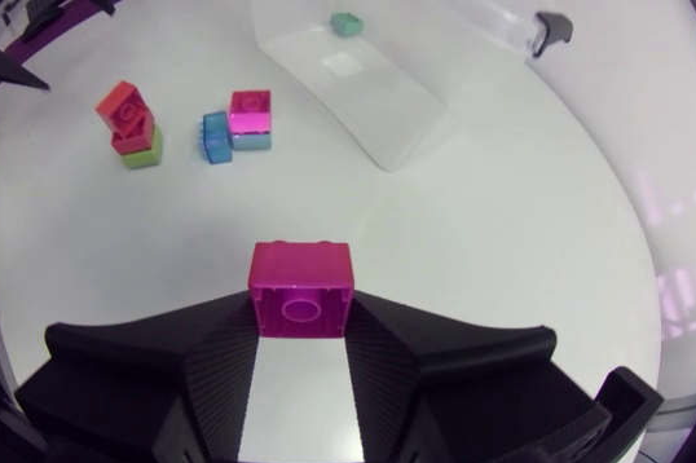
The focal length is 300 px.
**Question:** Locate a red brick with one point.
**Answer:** (300, 287)

